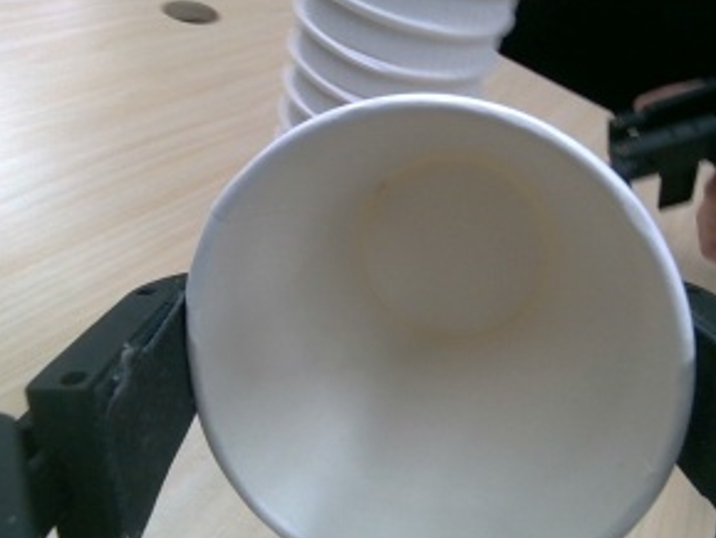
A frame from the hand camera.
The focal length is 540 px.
How long would a straight line from the surface at (8,397) to the cup at (442,330) be, in inches? Round it. Answer in JSON. Answer: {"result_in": 7}
Which lies at a shorter distance from the camera: the cup at (442,330) or the surface at (162,135)? Answer in JSON. Answer: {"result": "cup at (442,330)"}
What depth would a depth sensor at the camera report for the surface at (303,291), in inches? Round it. Answer in JSON. Answer: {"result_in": 4}
What depth would a depth sensor at the camera report for the surface at (179,333), in inches? Round it. Answer in JSON. Answer: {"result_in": 3}
Please tell me whether the surface at (8,397) or the surface at (139,509) is farther from the camera. Answer in JSON. Answer: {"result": "surface at (8,397)"}
